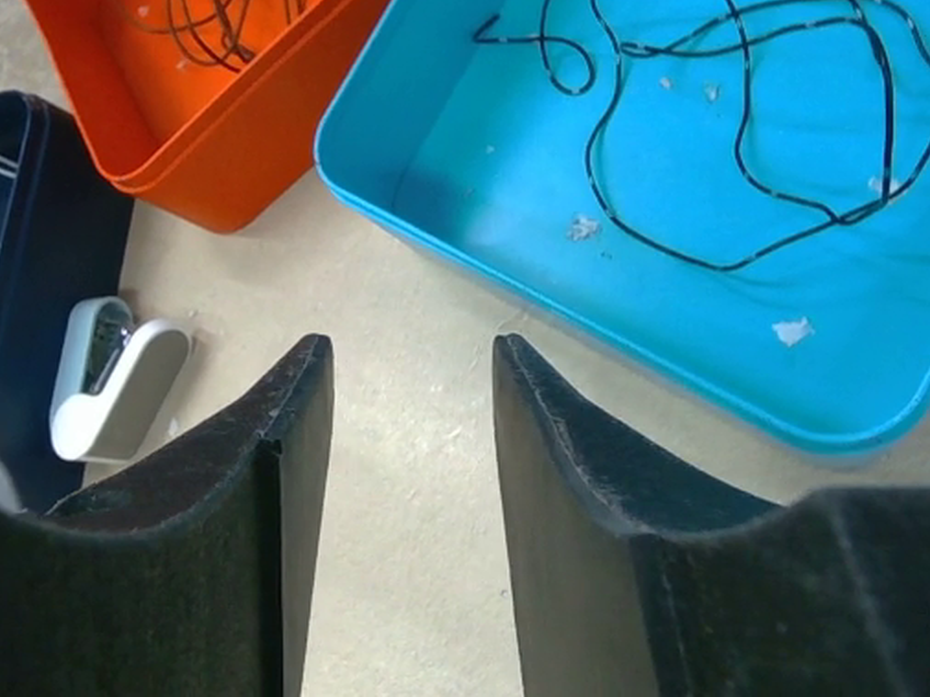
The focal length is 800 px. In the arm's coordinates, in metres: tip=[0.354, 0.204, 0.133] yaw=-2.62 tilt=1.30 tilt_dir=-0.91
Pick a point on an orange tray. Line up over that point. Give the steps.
Orange tray: at (195, 131)
Spot straight below the gripper: (587, 441)
Error right in the image ≈ -0.118 m
Error up in the image ≈ 0.109 m
Image right, in the arm's axes = (cos(yaw), sin(yaw)) = (cos(-2.62), sin(-2.62)) = (-0.867, -0.498)
Image up, in the arm's axes = (-sin(yaw), cos(yaw)) = (0.498, -0.867)
Move = error right × image right + error up × image up = -0.118 × (-0.867, -0.498) + 0.109 × (0.498, -0.867) = (0.157, -0.036) m
Target = tip + move = (0.354, 0.204) + (0.157, -0.036) = (0.511, 0.168) m
Length of the move = √(0.157² + (-0.036)²) = 0.161 m
Lined up already (within 0.02 m)? 0.161 ≥ 0.02, so no
